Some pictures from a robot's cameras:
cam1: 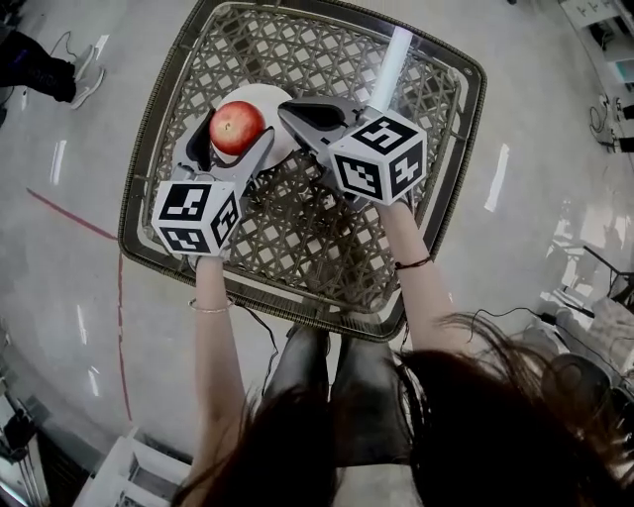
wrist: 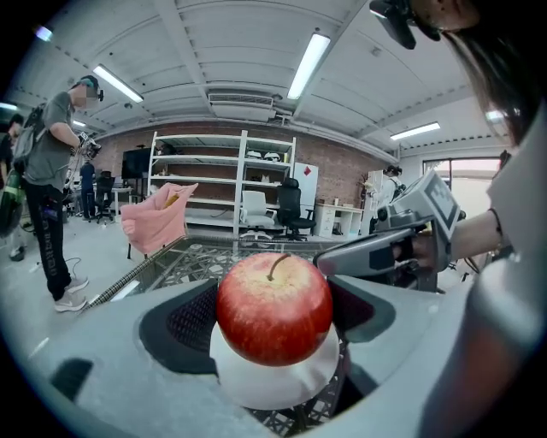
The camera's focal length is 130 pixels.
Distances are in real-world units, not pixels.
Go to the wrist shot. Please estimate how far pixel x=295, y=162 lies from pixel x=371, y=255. My estimate is 3.39 meters.
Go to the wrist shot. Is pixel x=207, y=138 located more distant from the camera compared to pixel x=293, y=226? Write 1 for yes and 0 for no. 1
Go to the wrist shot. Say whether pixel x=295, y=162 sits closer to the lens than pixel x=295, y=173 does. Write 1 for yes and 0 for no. 0
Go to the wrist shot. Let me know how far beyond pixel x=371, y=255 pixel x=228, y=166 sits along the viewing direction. 2.78 meters.
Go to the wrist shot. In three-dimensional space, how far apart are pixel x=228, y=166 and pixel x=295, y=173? Roughly 1.59 meters.
